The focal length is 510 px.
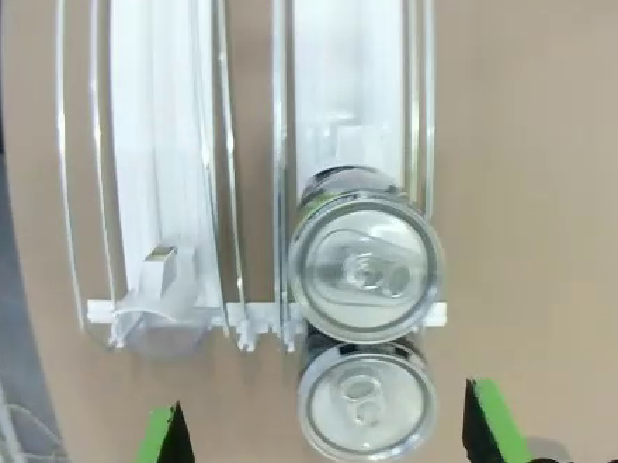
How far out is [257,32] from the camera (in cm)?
29.4

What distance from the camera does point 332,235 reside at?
175 mm

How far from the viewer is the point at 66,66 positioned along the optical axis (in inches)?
11.87

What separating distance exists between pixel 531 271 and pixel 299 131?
18.3cm

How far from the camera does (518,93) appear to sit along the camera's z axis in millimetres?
300

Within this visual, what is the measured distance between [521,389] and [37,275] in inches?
14.61

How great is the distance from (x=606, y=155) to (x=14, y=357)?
1.59 metres

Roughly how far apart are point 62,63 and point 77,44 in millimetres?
17

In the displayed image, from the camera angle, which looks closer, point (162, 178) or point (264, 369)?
point (162, 178)

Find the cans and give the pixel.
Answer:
[327, 453]

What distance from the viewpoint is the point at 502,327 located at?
1.107 feet

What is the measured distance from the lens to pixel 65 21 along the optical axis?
0.964 ft

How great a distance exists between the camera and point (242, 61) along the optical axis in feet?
0.98

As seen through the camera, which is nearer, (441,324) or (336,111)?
(336,111)

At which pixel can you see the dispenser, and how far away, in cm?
[350, 39], 29.3 cm

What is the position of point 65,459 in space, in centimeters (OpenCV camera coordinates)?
(-80.6, 75.1, 143.5)

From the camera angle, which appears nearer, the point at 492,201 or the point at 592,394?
the point at 492,201

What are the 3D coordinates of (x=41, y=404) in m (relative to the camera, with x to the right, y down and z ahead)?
(-0.843, 0.543, 1.390)

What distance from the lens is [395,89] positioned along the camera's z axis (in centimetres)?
29.9
